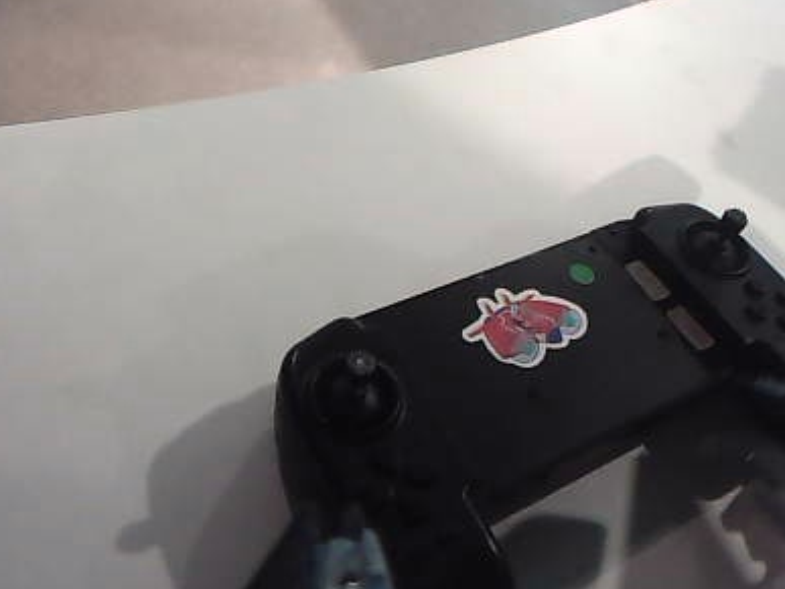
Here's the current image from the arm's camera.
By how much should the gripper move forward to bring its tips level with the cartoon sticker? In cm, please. 21.7 centimetres more.
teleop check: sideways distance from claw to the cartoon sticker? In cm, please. Best guess: 5.0 centimetres to the right.
